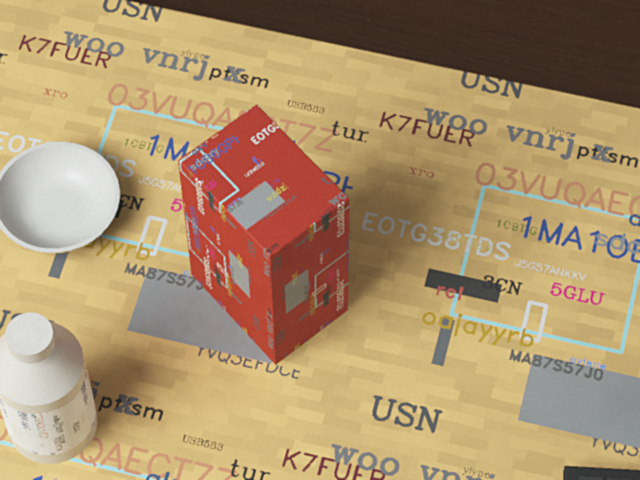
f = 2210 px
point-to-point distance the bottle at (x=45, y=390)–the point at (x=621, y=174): 1.5ft
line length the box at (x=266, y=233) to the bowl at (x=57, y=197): 0.8ft
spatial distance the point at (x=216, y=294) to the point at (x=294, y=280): 0.4ft
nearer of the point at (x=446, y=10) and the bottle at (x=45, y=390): The bottle at (x=45, y=390)
